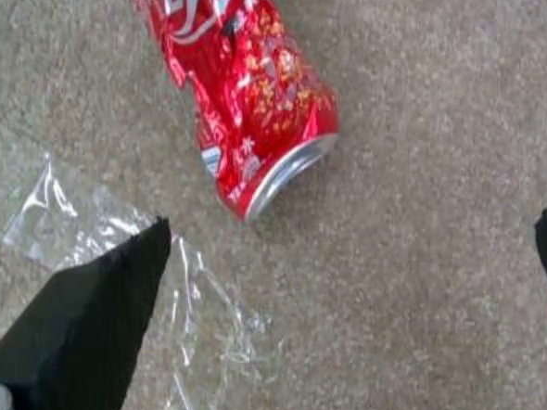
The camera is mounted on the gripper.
The photo places point (94, 147) at a depth of 25.6 cm.
Looking through the camera, point (354, 88) is about 25.1 cm away.
Measured point to point, point (452, 386) and point (94, 147) are 21.8 cm apart.
Measured from the camera, point (296, 315) is 24.4 cm away.
Judging by eye, point (483, 13) is 24.9 cm from the camera.
Point (296, 315) and point (354, 88) sit about 9.9 cm from each other.
